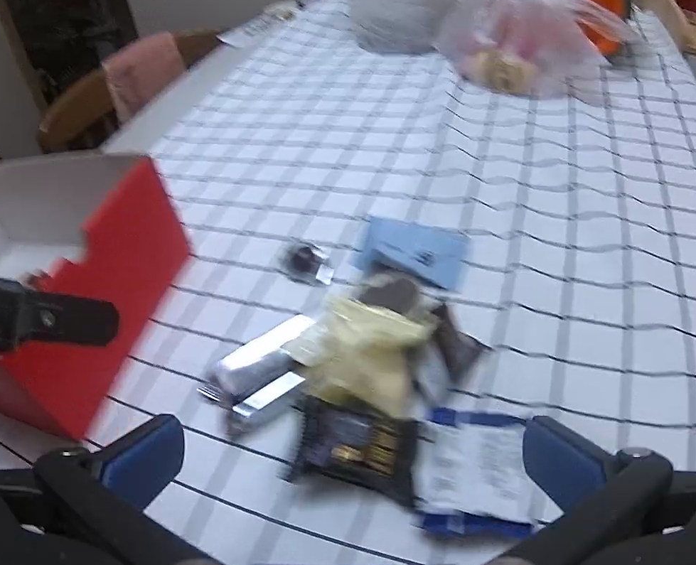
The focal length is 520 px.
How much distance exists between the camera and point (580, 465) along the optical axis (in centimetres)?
9.7

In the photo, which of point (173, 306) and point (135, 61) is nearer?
point (173, 306)

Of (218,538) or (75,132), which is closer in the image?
(218,538)

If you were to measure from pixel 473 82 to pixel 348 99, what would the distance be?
0.160m

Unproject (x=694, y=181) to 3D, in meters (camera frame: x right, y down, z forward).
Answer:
(0.339, -0.101, 0.434)

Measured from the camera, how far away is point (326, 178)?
0.518 meters

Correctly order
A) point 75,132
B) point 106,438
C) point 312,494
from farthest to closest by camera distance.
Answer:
1. point 75,132
2. point 106,438
3. point 312,494

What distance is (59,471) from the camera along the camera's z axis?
7.6 centimetres

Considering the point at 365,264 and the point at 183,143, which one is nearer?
the point at 365,264

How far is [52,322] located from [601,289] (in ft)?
1.151

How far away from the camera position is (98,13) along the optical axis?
2858mm

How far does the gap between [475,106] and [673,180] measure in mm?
242

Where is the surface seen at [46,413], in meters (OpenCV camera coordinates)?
(-0.202, 0.086, 0.306)

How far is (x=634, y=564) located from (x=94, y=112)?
1031 mm

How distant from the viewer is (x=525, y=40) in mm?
547

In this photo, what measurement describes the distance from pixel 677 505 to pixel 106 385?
1.235 feet

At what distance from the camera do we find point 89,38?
290.9 cm

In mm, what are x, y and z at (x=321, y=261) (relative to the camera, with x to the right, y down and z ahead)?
(-21, -17, 430)

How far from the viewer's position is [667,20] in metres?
0.673

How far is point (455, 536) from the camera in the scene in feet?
0.840

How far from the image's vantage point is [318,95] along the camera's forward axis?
0.661m

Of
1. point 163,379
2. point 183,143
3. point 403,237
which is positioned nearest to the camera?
point 163,379

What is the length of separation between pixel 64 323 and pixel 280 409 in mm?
181
